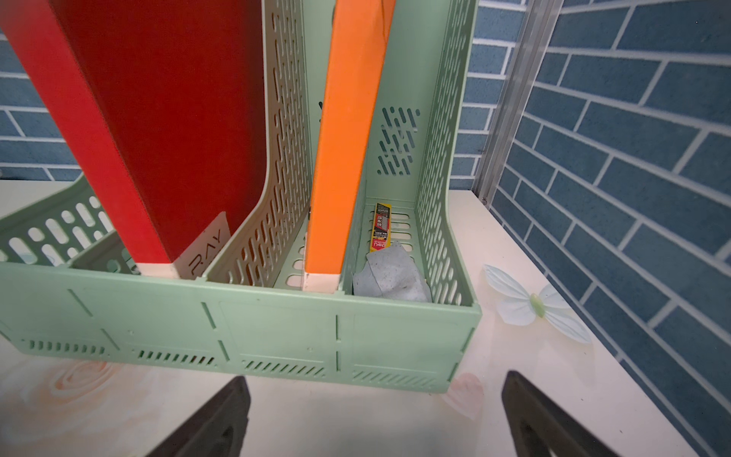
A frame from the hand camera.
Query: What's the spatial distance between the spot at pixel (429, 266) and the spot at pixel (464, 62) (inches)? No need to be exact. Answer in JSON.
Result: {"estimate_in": 7}
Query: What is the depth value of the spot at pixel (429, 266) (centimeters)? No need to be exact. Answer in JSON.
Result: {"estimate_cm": 28}
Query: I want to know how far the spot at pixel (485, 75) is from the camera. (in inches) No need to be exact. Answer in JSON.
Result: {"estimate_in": 17}
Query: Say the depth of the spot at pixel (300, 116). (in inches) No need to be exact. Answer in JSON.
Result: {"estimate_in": 12}
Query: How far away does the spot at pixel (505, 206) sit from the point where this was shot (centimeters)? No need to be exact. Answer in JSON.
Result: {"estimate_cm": 48}
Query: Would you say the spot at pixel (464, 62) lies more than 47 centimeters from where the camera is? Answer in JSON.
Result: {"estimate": false}
